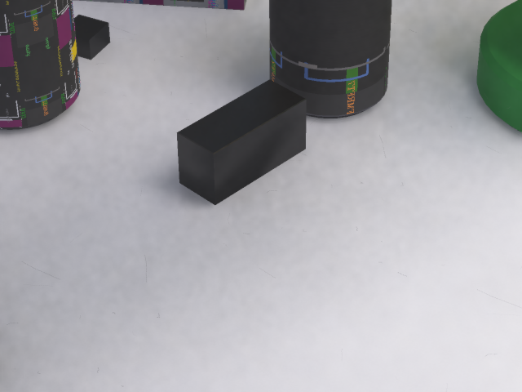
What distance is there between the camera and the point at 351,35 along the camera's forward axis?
885mm

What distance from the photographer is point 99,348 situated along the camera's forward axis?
76.7cm

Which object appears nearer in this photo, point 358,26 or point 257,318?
point 257,318

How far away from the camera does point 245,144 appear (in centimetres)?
85.3

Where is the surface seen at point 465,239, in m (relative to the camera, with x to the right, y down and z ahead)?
(0.113, 0.024, 0.832)

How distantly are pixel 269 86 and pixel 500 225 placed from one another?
158 mm

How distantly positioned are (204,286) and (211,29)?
0.26 metres

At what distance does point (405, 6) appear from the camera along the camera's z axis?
1.03 metres

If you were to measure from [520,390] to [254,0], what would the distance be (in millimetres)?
396

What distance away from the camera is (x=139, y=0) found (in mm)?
1030

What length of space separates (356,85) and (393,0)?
146 mm

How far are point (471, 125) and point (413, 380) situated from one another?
0.732 feet

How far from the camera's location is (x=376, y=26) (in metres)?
0.89

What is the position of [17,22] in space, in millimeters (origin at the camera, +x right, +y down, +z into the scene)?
(-140, -100, 866)

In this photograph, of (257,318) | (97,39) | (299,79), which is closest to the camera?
(257,318)

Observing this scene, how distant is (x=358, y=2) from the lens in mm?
872

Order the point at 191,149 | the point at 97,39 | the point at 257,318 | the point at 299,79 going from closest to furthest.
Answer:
the point at 257,318 → the point at 191,149 → the point at 299,79 → the point at 97,39

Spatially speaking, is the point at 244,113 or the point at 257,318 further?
the point at 244,113

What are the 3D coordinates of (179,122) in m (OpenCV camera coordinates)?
(-0.050, -0.045, 0.923)

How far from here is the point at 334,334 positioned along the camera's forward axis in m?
0.77

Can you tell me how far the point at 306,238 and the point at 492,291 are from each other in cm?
10.7

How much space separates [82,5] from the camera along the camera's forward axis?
1032 mm

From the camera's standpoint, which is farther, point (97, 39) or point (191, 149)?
point (97, 39)
